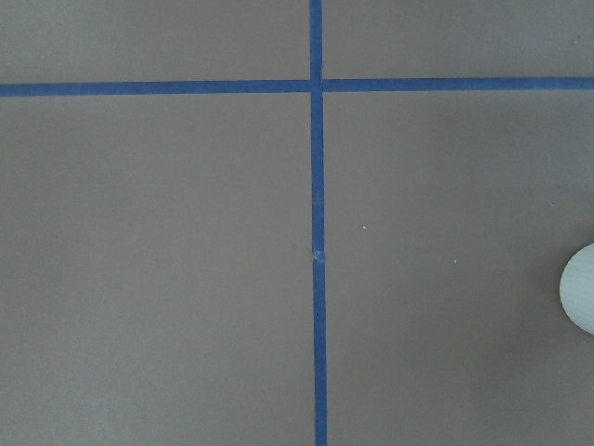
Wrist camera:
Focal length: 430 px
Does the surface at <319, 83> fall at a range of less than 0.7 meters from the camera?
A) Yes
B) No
A

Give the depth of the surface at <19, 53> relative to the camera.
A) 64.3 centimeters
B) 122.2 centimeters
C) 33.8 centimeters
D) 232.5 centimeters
C

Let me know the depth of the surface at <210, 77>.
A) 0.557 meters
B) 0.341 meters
B

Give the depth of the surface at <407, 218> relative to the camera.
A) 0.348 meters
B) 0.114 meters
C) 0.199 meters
A

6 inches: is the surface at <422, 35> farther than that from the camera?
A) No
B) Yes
B

